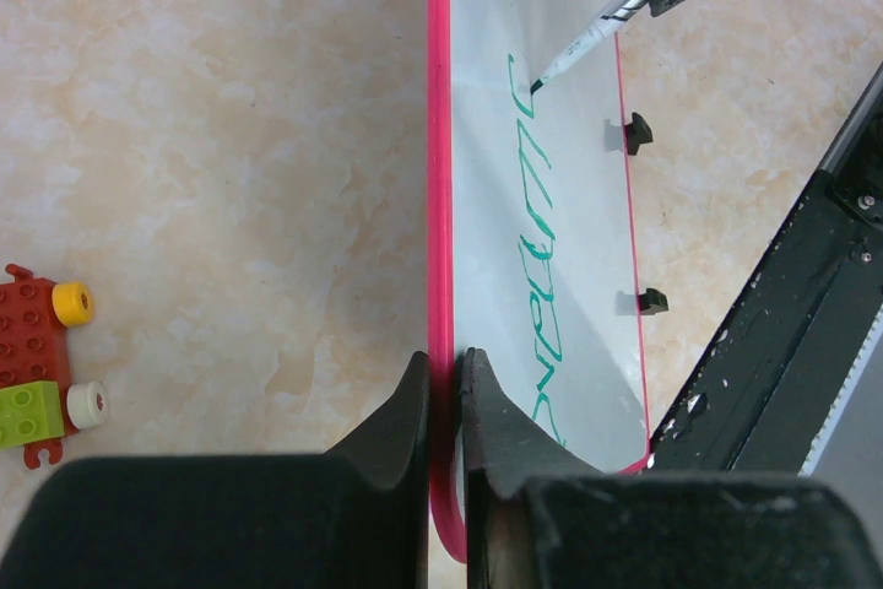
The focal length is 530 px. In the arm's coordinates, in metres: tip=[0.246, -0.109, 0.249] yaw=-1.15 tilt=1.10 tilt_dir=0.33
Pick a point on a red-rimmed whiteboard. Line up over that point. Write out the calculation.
Red-rimmed whiteboard: pixel (534, 257)
Spot straight below the gripper: (390, 395)
Error right in the image ≈ 0.042 m
Error up in the image ≈ 0.047 m
Image right, in the arm's axes = (cos(yaw), sin(yaw)) = (cos(-1.15), sin(-1.15)) = (0.408, -0.913)
Image up, in the arm's axes = (-sin(yaw), cos(yaw)) = (0.913, 0.408)
Move = error right * image right + error up * image up = 0.042 * (0.408, -0.913) + 0.047 * (0.913, 0.408) = (0.060, -0.019) m
New position = tip + move = (0.246, -0.109) + (0.060, -0.019) = (0.306, -0.128) m
Distance to move = sqrt(0.060^2 + (-0.019)^2) = 0.063 m
Lined up already (within 0.02 m)? 0.063 >= 0.02, so no
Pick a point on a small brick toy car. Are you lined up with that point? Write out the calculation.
Small brick toy car: pixel (38, 408)
Spot straight below the gripper: (390, 395)
Error right in the image ≈ -0.196 m
Error up in the image ≈ -0.011 m
Image right, in the arm's axes = (cos(yaw), sin(yaw)) = (cos(-1.15), sin(-1.15)) = (0.408, -0.913)
Image up, in the arm's axes = (-sin(yaw), cos(yaw)) = (0.913, 0.408)
Move = error right * image right + error up * image up = -0.196 * (0.408, -0.913) + (-0.011) * (0.913, 0.408) = (-0.090, 0.174) m
New position = tip + move = (0.246, -0.109) + (-0.090, 0.174) = (0.156, 0.065) m
Distance to move = sqrt((-0.090)^2 + 0.174^2) = 0.196 m
Lined up (within 0.02 m)? 0.196 >= 0.02, so no
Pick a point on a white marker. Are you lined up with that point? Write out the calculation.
White marker: pixel (588, 42)
Spot straight below the gripper: (390, 395)
Error right in the image ≈ 0.063 m
Error up in the image ≈ 0.135 m
Image right, in the arm's axes = (cos(yaw), sin(yaw)) = (cos(-1.15), sin(-1.15)) = (0.408, -0.913)
Image up, in the arm's axes = (-sin(yaw), cos(yaw)) = (0.913, 0.408)
Move = error right * image right + error up * image up = 0.063 * (0.408, -0.913) + 0.135 * (0.913, 0.408) = (0.149, -0.002) m
New position = tip + move = (0.246, -0.109) + (0.149, -0.002) = (0.395, -0.111) m
Distance to move = sqrt(0.149^2 + (-0.002)^2) = 0.149 m
Lined up (within 0.02 m)? 0.149 >= 0.02, so no
